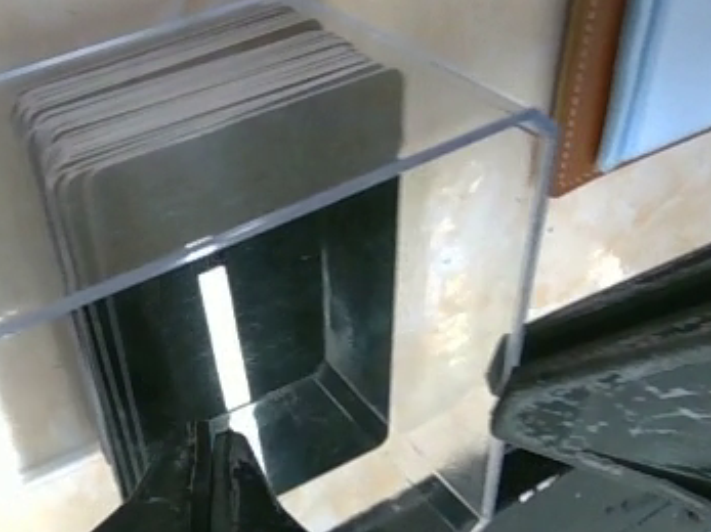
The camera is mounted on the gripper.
[request] how far away is the spot at column 31, row 449 from the camera in this shot
[reply] 18.1 centimetres or so.
[request] How much more depth does the spot at column 587, row 228 have than the spot at column 656, row 430?
[reply] Close to 11.6 centimetres.
[request] Is the spot at column 80, row 123 more distant from the camera than 5 centimetres? True or false?
[reply] true
[request] Estimate the real-world distance between the spot at column 275, row 391 and the spot at column 447, row 31.
[reply] It's about 8.2 centimetres.
[request] Need the farther of the spot at column 447, row 31 and the spot at column 146, row 15 from the camera.
[reply] The spot at column 447, row 31, it's more distant.
[request] Estimate the real-world distance between the spot at column 31, row 449 and the spot at column 656, row 430.
[reply] Somewhere around 12.2 centimetres.
